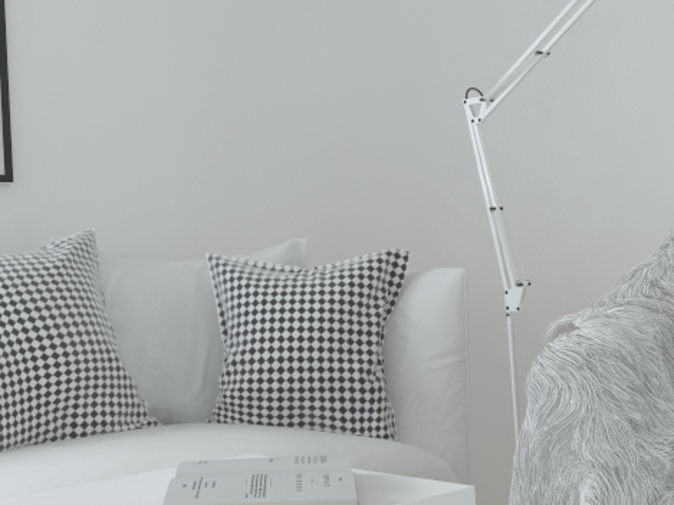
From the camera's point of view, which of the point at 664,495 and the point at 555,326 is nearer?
the point at 664,495

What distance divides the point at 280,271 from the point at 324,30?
133 cm

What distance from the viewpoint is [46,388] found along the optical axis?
2.53 metres

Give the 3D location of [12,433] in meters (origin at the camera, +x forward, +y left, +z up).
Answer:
(2.49, 0.64, -0.36)

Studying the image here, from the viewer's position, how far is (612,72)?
10.6 ft

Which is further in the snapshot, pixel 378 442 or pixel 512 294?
pixel 378 442

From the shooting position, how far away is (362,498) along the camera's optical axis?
5.30 feet

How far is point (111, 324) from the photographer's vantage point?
108 inches

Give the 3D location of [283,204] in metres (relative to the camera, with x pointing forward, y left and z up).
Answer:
(3.82, 0.16, 0.14)

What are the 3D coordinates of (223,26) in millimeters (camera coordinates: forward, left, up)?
(3687, 330, 661)

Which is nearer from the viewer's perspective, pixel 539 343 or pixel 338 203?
pixel 539 343

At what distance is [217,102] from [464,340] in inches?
49.4

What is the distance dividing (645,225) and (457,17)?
0.82m

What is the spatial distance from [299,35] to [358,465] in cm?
174

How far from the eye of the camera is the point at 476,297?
3599 mm

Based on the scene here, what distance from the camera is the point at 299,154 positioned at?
3874 mm

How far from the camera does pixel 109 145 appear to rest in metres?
3.40

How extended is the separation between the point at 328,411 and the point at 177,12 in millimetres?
1391

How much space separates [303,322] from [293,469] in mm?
1098

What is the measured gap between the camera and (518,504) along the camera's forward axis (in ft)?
6.31

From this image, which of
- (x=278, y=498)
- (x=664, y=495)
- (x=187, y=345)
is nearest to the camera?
(x=278, y=498)

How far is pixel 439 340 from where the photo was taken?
109 inches

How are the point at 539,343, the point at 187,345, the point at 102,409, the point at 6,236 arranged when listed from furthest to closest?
the point at 539,343, the point at 6,236, the point at 187,345, the point at 102,409
